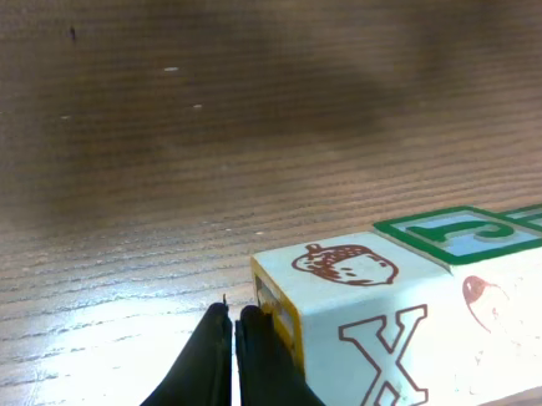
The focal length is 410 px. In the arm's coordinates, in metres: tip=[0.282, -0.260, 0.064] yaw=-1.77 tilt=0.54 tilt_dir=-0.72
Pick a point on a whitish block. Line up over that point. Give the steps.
Whitish block: pixel (363, 302)
Where the gripper would land: (184, 267)
Error right in the image ≈ 0.019 m
Error up in the image ≈ 0.011 m (as if seen from straight overhead; perspective puts the point's pixel below the landing spot)
Image right, in the arm's axes = (cos(yaw), sin(yaw)) = (cos(-1.77), sin(-1.77)) = (-0.198, -0.980)
Image up, in the arm's axes = (-sin(yaw), cos(yaw)) = (0.980, -0.198)
Move = error right * image right + error up * image up = 0.019 * (-0.198, -0.980) + 0.011 * (0.980, -0.198) = (0.007, -0.021) m
New position = tip + move = (0.282, -0.260) + (0.007, -0.021) = (0.289, -0.281) m
Distance to move = sqrt(0.007^2 + (-0.021)^2) = 0.022 m
Lined up before moving (within 0.02 m)? 0.022 >= 0.02, so no
